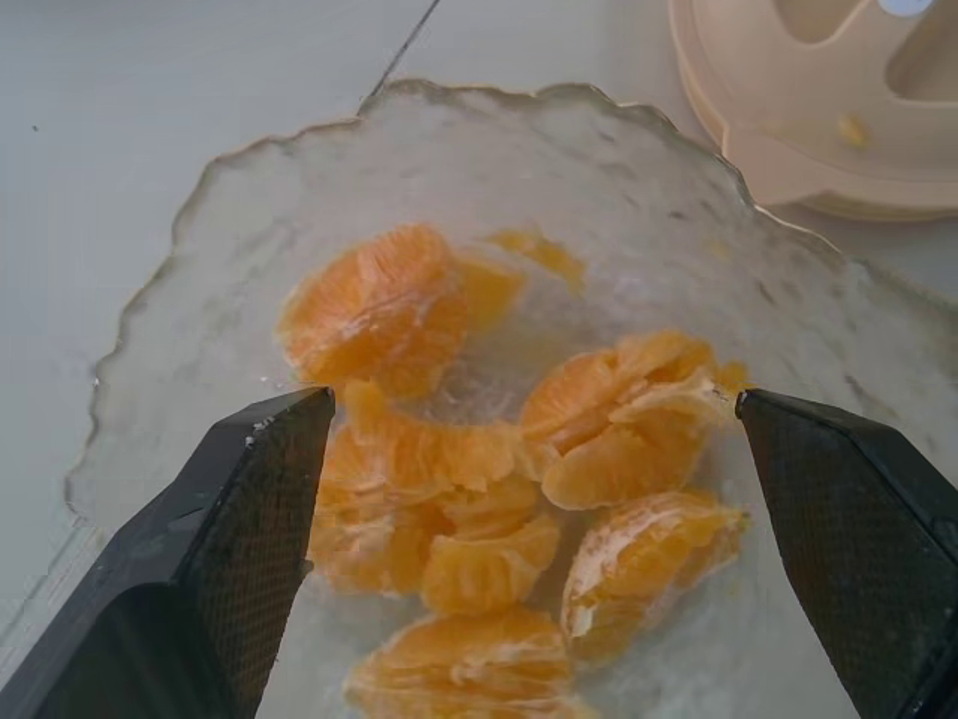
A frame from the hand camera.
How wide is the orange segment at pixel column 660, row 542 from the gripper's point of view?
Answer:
Approximately 0.027 m.
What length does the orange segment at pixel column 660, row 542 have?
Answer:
around 0.048 m
